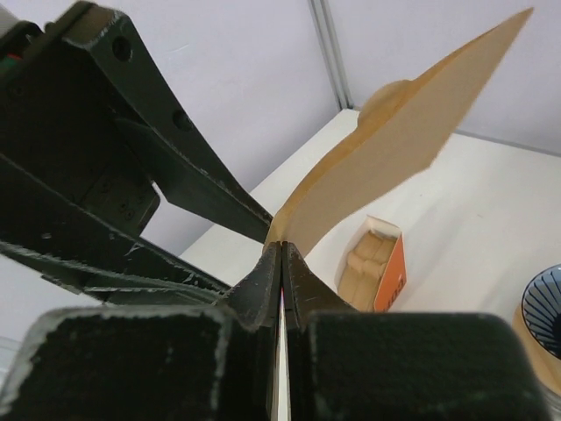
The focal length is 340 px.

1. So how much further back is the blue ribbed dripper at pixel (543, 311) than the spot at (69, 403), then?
Estimated 29.6cm.
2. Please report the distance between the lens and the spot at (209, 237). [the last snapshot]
The camera is 76.5cm from the spot at (209, 237).
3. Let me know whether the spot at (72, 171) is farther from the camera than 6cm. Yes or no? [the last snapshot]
yes
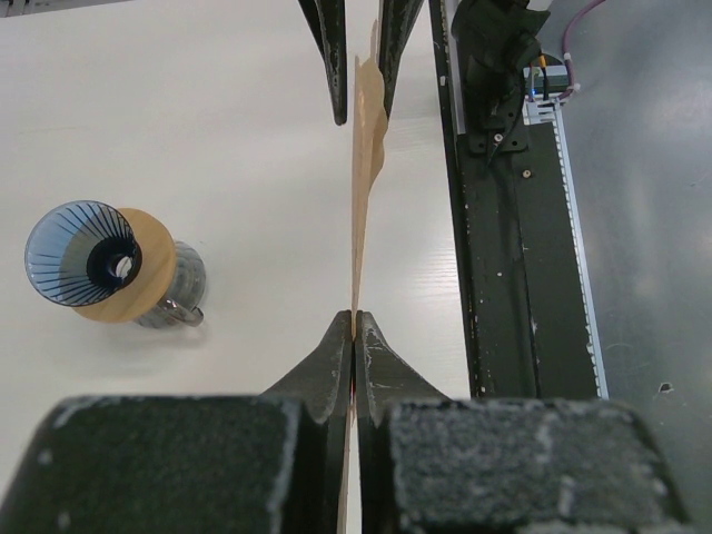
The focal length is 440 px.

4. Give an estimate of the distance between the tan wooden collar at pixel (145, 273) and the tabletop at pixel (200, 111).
approx 28.4cm
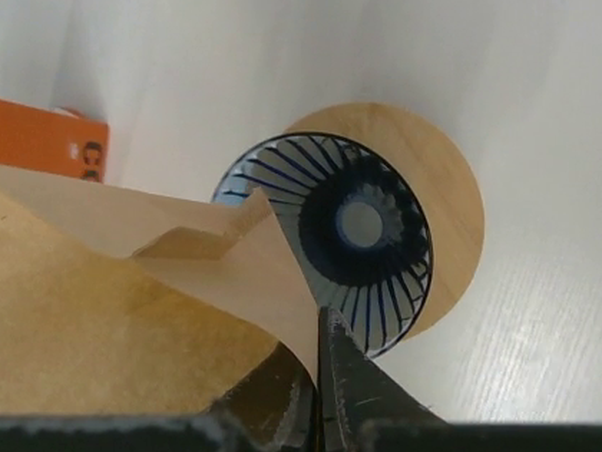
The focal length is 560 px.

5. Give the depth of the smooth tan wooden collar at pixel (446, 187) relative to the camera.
Estimated at 26.4cm.
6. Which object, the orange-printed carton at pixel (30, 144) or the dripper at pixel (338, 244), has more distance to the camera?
I'd go with the orange-printed carton.
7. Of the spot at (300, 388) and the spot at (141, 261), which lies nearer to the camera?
The spot at (300, 388) is closer to the camera.
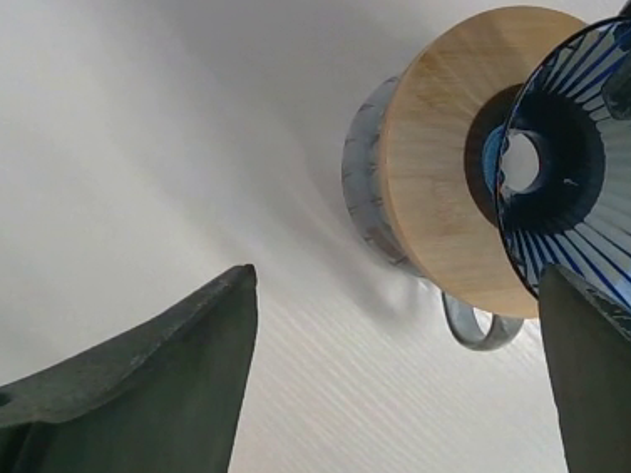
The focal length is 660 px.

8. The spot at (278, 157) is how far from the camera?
That's 32.7cm.
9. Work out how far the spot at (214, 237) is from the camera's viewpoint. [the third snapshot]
Its depth is about 15.7cm.
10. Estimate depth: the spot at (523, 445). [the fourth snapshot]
Around 36.2cm.
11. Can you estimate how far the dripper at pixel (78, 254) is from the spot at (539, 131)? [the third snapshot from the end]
Close to 53.2cm.
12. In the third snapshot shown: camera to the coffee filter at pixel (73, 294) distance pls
Somewhere near 15.0cm.
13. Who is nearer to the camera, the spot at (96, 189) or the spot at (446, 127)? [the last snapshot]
Looks like the spot at (446, 127).
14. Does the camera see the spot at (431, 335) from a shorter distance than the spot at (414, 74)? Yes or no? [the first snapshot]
yes
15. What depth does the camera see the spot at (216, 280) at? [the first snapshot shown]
14.4cm from the camera.
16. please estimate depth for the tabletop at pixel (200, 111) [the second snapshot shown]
60.2cm, roughly.
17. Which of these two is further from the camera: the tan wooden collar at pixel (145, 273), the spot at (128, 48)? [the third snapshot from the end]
It would be the spot at (128, 48).
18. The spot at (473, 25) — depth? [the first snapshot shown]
Roughly 56.4cm.
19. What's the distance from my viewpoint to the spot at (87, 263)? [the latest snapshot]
31.4cm.
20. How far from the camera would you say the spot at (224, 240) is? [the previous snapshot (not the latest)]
16.1cm.
